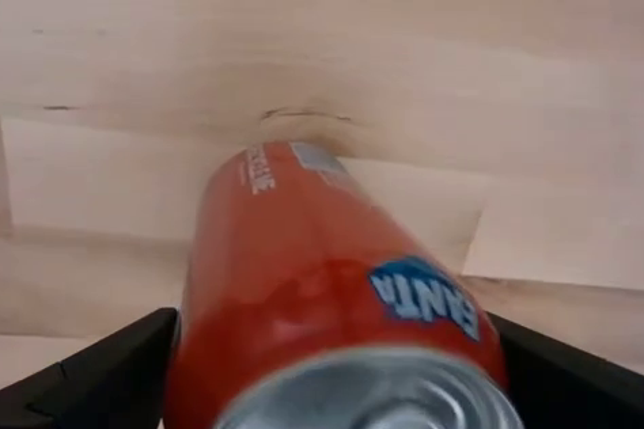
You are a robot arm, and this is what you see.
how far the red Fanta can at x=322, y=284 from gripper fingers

4.1cm

